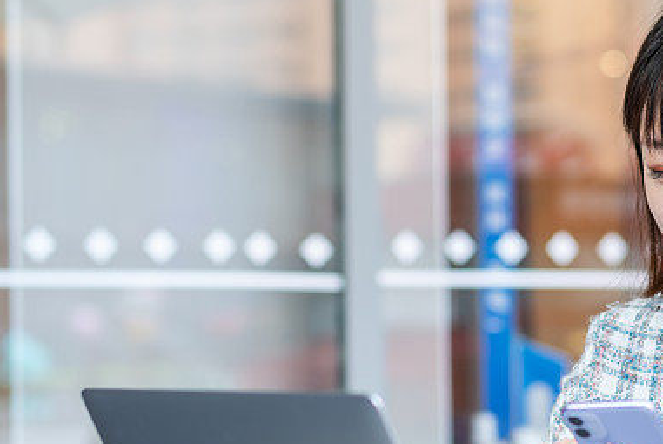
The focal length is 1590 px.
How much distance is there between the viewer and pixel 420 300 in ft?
11.6

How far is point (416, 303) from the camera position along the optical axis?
3527 mm

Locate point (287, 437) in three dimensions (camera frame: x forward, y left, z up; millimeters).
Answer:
(1094, 30, -149)

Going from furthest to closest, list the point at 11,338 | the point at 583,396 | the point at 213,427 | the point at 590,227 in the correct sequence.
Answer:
the point at 590,227
the point at 11,338
the point at 583,396
the point at 213,427

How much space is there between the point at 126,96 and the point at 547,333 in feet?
3.66

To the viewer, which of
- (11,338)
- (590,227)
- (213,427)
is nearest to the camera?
(213,427)

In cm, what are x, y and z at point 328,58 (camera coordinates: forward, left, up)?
(348, 1, 36)

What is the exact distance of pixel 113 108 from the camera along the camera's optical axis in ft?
11.0

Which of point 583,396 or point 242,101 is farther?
point 242,101

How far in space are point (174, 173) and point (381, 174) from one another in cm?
46

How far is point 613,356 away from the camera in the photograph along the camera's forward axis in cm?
166

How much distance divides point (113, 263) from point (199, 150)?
306mm

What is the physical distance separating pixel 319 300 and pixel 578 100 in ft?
2.83

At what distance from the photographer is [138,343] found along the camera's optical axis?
333 cm

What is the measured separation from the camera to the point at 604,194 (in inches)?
150

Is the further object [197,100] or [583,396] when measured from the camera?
[197,100]

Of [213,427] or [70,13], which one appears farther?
[70,13]

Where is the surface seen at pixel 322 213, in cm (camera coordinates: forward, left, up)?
(345, 2, 2)

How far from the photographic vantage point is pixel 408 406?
11.6 feet

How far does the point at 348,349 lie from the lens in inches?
135

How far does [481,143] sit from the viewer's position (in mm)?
3698

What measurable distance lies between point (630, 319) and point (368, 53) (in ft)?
6.10

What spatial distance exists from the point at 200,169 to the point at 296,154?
0.69 feet
